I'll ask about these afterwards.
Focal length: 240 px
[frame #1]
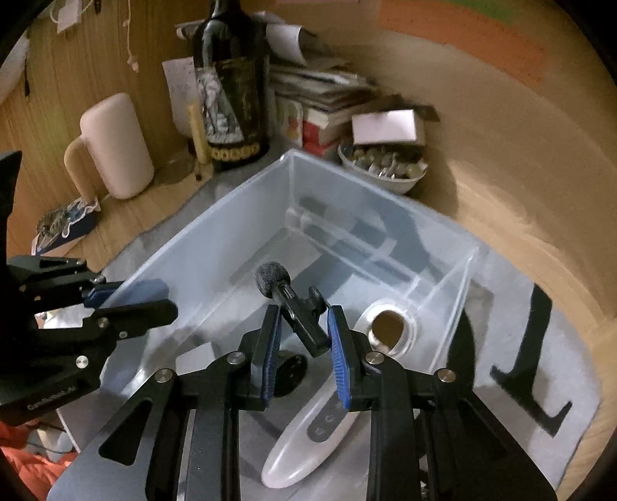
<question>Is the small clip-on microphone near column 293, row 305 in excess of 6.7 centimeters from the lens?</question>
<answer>Yep.</answer>
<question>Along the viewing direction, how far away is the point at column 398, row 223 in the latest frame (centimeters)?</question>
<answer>About 16.3 centimeters.</answer>
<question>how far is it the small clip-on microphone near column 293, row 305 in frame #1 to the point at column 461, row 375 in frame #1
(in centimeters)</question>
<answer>About 15.8 centimeters.</answer>
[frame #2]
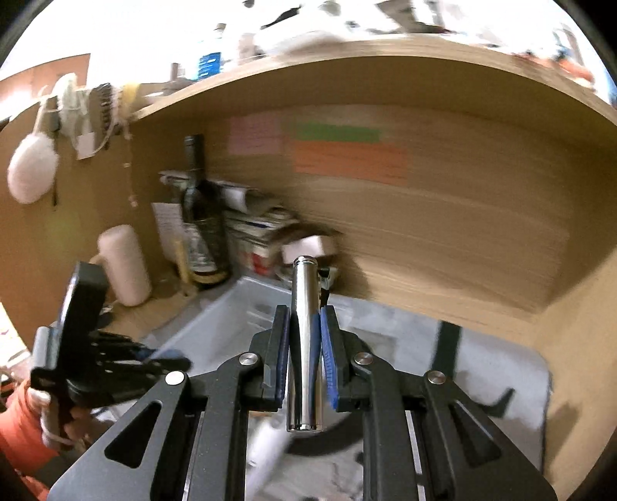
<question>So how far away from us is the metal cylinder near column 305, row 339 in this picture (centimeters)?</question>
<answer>About 10.3 centimeters.</answer>
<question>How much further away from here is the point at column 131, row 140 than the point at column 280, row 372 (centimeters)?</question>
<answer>About 26.5 centimeters.</answer>
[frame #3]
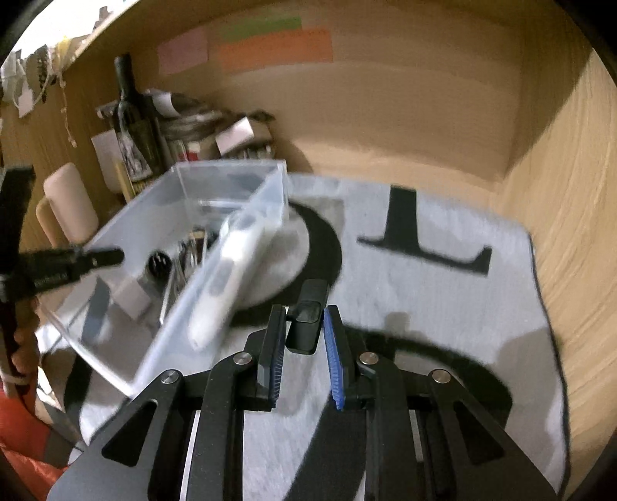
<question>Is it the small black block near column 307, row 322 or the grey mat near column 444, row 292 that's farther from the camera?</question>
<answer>The grey mat.</answer>
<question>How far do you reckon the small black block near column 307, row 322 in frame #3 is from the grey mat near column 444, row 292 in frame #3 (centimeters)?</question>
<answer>About 16.0 centimeters.</answer>
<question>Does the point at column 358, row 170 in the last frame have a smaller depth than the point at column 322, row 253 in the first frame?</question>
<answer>Nope.</answer>
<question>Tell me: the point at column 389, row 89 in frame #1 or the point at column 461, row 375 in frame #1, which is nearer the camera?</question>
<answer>The point at column 461, row 375 in frame #1.</answer>
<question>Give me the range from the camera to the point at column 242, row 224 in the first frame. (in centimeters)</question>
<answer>About 17.8 centimeters.</answer>
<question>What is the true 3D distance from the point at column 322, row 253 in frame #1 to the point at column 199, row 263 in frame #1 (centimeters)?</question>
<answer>About 10.9 centimeters.</answer>
